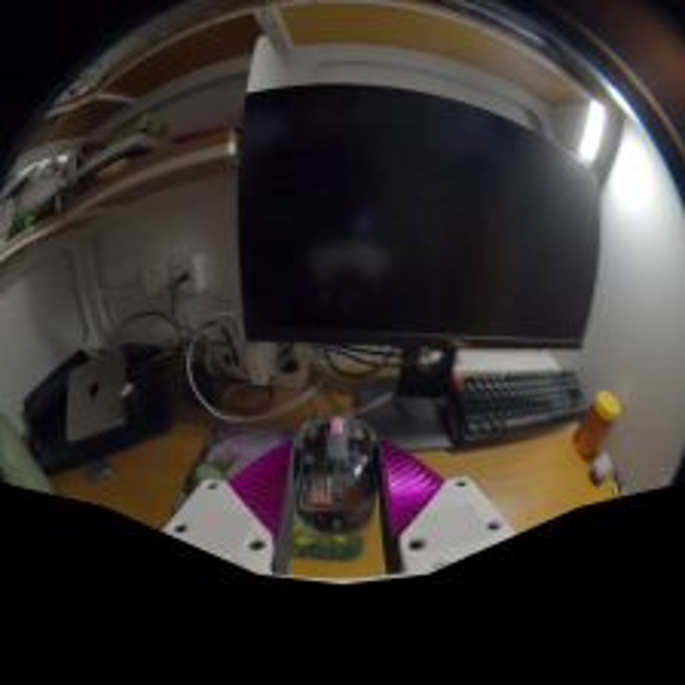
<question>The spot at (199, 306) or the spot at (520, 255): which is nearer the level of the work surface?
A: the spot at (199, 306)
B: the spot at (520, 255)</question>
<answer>A</answer>
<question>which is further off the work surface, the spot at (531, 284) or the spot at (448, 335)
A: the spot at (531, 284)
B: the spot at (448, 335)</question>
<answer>A</answer>
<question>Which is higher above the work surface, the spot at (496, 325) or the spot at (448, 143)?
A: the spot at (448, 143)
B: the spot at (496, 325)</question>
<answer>A</answer>
